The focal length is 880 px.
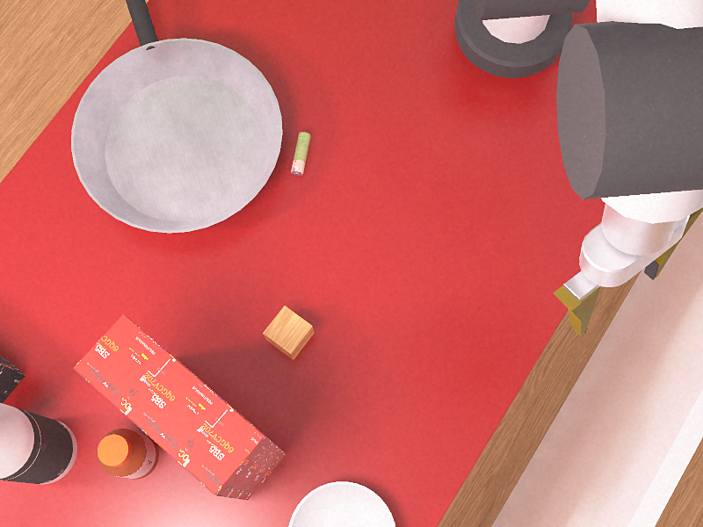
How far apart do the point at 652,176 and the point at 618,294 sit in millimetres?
1230

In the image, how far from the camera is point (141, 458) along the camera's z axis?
881 mm

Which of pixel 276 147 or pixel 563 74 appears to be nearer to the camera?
pixel 563 74

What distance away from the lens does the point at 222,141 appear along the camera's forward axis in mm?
1043

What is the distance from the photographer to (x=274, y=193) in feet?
3.375

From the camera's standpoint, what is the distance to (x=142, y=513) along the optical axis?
93.1 centimetres

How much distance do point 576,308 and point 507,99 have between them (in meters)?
0.455

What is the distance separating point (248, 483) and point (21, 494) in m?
0.271

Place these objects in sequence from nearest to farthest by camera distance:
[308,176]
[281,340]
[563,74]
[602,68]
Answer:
[602,68] < [563,74] < [281,340] < [308,176]

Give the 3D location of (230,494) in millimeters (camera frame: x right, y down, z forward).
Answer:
(-109, 209, 796)

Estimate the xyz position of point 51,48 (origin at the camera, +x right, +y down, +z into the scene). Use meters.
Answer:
(-0.626, -0.448, 1.845)

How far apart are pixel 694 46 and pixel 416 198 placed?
54.9 centimetres

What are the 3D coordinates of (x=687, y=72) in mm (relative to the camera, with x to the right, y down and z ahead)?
(185, -105, 486)

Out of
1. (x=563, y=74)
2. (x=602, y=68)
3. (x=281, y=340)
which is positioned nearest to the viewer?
(x=602, y=68)

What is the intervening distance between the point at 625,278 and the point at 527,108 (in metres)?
0.446

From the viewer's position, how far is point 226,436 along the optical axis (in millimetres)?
734

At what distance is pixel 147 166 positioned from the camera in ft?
3.397

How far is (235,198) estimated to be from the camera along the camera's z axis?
1.023 m

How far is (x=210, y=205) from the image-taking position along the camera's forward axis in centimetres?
102.1

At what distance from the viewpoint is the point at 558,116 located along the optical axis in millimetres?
584

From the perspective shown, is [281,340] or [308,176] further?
[308,176]

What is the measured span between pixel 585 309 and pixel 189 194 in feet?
1.686
